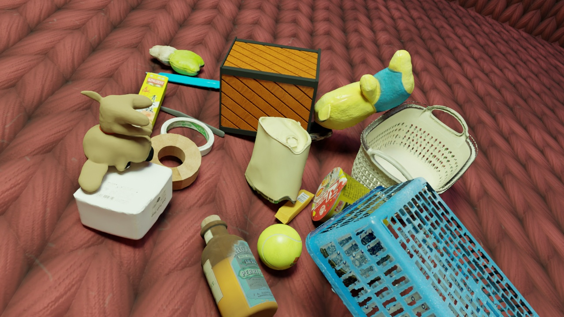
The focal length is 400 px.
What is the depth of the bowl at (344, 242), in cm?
62.1
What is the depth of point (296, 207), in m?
0.681
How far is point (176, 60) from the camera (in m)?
0.863
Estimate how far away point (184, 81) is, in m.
0.859
